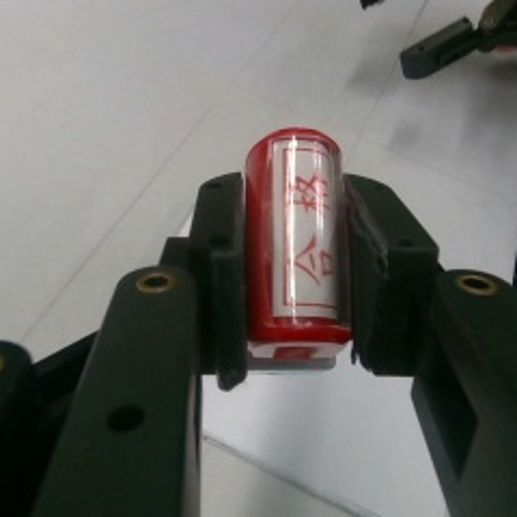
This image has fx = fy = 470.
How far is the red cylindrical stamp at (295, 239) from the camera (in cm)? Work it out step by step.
True size ≈ 5.1 cm
Endpoints: (292, 128), (300, 358)
Apparent size = sqrt((300 - 292)^2 + (358 - 128)^2) = 230 px
Distance = focal length * true size / apparent size = 470 * 5.1 / 230 = 10.4 cm
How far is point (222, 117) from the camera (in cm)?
29.2
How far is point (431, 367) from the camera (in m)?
0.080
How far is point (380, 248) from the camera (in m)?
0.085
